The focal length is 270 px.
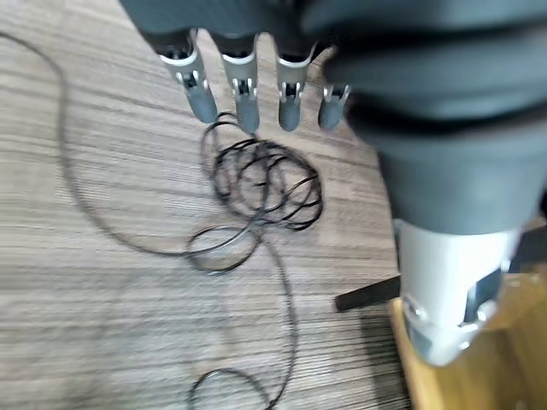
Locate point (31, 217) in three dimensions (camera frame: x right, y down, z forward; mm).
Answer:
(-293, -4, 317)

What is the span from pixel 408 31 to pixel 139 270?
0.362 m

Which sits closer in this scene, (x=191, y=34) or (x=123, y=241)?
(x=191, y=34)

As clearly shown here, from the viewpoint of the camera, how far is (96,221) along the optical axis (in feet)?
1.127

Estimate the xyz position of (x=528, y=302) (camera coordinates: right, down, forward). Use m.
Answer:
(0.378, 0.124, 0.397)

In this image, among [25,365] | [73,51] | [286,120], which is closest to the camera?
[286,120]

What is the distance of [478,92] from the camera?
4.8 centimetres

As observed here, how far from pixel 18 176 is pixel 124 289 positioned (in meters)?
0.196

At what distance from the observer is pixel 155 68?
0.499 metres

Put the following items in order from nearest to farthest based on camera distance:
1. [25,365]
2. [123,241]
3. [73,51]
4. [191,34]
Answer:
[191,34]
[25,365]
[123,241]
[73,51]

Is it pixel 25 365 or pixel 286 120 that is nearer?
pixel 286 120

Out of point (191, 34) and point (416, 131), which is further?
point (191, 34)

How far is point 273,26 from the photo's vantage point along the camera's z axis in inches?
2.58

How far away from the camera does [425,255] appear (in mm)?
77

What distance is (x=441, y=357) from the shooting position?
0.101 m

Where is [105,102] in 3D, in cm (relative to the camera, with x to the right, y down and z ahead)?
(-27.3, -18.7, 42.5)

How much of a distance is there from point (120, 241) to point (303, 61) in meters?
0.328

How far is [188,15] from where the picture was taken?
6.9cm

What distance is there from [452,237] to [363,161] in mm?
607

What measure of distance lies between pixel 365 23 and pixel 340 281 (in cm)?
43.3

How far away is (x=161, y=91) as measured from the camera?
48.0cm

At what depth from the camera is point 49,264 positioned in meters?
0.304

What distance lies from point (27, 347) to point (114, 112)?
338mm
